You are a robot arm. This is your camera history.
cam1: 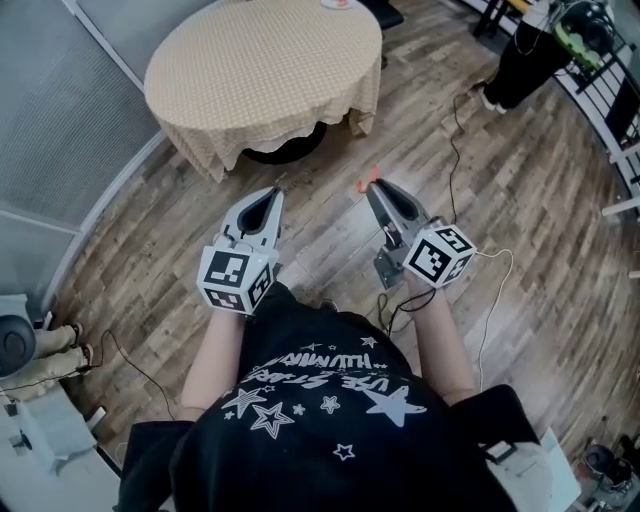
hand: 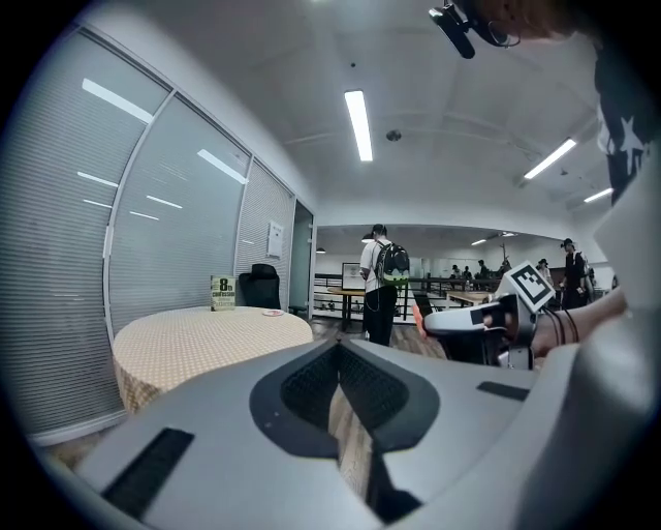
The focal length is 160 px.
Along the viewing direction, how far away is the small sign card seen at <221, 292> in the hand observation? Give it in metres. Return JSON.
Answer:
{"estimate_m": 0.97}
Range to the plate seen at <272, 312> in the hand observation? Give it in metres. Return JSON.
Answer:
{"estimate_m": 1.06}
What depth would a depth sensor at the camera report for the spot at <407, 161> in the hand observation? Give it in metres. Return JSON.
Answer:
{"estimate_m": 2.67}
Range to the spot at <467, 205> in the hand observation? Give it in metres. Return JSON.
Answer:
{"estimate_m": 2.56}
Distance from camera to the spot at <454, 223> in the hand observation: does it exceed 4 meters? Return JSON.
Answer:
{"estimate": false}
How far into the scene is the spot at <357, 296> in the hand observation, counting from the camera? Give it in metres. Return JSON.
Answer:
{"estimate_m": 2.42}
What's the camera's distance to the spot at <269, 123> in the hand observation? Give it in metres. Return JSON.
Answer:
{"estimate_m": 1.62}
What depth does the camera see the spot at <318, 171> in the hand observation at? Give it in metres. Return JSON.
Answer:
{"estimate_m": 3.18}
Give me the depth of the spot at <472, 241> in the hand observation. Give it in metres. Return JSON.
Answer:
{"estimate_m": 3.64}
